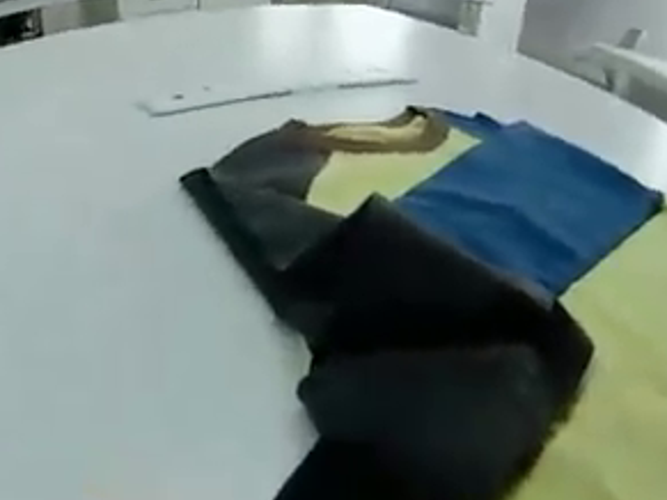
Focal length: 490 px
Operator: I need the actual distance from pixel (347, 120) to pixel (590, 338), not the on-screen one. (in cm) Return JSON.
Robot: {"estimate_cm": 25.3}
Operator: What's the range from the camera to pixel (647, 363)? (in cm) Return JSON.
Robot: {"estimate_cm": 18.6}
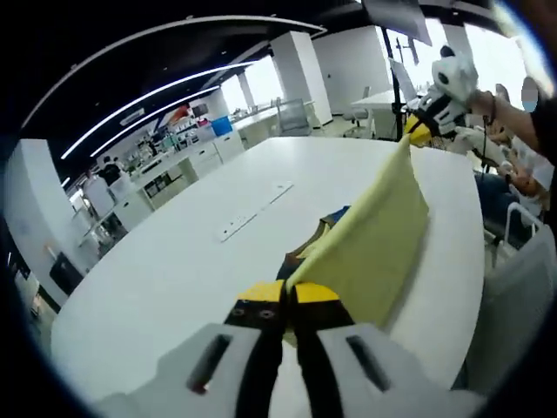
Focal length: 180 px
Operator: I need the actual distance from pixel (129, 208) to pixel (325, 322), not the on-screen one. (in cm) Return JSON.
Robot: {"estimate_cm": 238.5}
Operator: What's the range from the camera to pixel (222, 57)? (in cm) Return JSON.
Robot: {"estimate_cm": 335.9}
